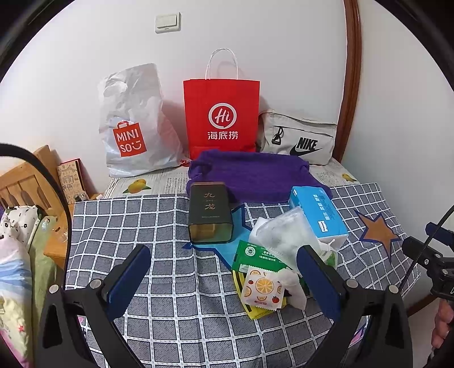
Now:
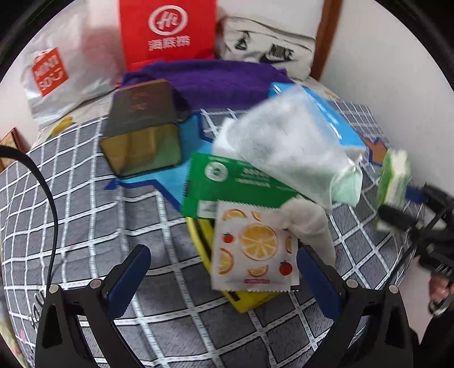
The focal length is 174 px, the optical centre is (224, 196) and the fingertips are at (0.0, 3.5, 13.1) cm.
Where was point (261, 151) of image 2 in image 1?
[273, 243]
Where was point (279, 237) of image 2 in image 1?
[275, 285]
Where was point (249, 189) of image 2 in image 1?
[264, 261]
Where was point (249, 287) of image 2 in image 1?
[256, 305]
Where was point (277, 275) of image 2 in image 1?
[271, 302]
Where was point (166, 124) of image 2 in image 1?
[225, 223]
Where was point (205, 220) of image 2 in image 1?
[241, 273]
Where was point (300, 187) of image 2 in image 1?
[289, 263]
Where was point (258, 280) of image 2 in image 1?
[261, 302]
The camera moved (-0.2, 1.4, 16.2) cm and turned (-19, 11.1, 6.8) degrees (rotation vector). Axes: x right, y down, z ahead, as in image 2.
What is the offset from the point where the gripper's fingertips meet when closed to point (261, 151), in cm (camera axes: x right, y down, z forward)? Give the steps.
Match in image 1: (273, 243)
Lens distortion: too large to triangulate
Depth ≈ 13.6 cm
Right of the camera ≈ 3.0 cm
Down from the camera ≈ -3.7 cm
From the fingertips = (right, down, depth) - fingertips = (3.0, -3.7, 13.6) - (0.0, 3.5, 13.1) = (3.0, -7.2, 0.5) cm
If I closed now, would that point be between the fingertips? no
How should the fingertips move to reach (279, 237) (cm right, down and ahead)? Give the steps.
Match in image 1: (275, 285)
Lens distortion: too large to triangulate
Depth ≈ 12.8 cm
Right of the camera ≈ 4.3 cm
Down from the camera ≈ 3.2 cm
From the fingertips = (right, down, depth) - fingertips = (4.3, 3.2, 12.8) - (0.0, 3.5, 13.1) = (4.3, -0.3, -0.3) cm
If I closed now, would that point be between the fingertips? maybe
